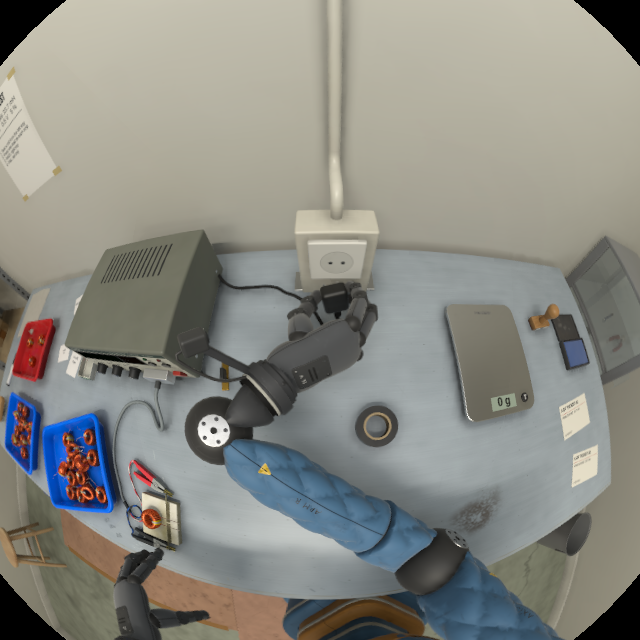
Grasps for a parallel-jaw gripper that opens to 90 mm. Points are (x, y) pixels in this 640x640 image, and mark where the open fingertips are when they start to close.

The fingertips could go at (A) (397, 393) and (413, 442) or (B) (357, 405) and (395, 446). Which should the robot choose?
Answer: B

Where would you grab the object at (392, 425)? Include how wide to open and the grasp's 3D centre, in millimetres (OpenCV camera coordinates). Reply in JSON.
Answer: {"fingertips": [[368, 400], [381, 452]], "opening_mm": 84, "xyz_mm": [82, 159, 337]}

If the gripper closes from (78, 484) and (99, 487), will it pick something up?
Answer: No

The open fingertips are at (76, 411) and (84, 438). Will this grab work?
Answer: No

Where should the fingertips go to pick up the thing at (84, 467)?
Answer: [[78, 439], [83, 409]]

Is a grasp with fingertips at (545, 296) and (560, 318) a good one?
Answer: No

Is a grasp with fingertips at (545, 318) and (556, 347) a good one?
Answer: No

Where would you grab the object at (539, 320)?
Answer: [[544, 305], [553, 325]]

